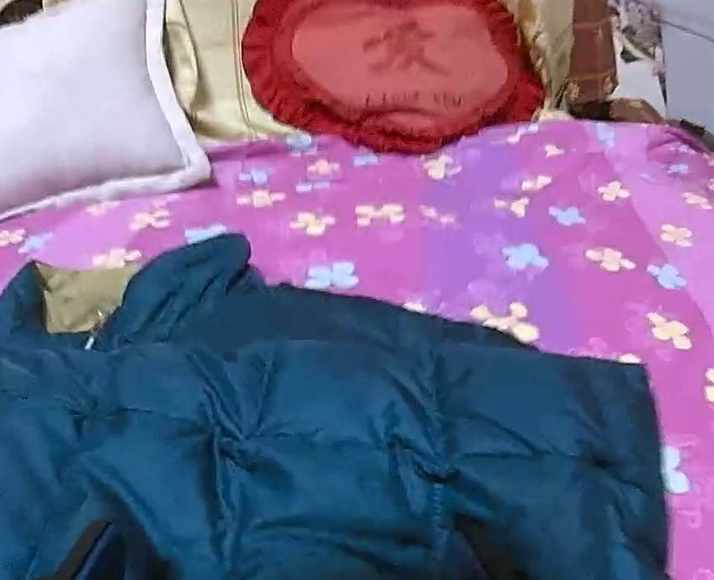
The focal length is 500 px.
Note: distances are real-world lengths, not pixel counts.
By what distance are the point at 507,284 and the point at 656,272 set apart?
0.154 m

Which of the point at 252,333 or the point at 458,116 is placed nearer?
the point at 252,333

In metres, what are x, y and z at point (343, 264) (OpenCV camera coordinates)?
(-0.010, -0.019, 0.369)

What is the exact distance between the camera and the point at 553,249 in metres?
0.397

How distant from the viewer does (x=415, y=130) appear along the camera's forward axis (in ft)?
2.220

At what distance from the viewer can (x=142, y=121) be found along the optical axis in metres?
0.555

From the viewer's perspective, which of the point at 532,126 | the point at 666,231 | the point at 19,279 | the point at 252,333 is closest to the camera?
the point at 252,333

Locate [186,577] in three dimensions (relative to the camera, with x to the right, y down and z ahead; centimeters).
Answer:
(-4.9, 8.3, 12.2)

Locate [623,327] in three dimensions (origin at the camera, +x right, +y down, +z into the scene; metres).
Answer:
(0.188, 0.017, 0.316)

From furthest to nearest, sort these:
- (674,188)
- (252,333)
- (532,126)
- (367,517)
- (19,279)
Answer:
(532,126) > (674,188) > (19,279) > (252,333) > (367,517)

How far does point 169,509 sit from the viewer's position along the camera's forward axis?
0.449 ft

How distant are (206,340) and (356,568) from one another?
0.150 meters

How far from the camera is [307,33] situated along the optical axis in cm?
70.1

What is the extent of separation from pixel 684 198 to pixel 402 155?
1.197 ft

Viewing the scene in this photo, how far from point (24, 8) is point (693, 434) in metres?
0.935

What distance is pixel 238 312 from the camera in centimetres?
26.4

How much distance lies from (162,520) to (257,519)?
0.030 m

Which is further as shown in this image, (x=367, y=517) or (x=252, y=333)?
(x=252, y=333)

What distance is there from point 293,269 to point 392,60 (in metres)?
0.464

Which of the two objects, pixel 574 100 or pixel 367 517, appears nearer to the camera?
pixel 367 517

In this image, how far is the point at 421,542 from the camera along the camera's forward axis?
0.453 feet

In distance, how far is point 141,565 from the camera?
0.122 meters

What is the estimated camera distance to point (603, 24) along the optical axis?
618mm
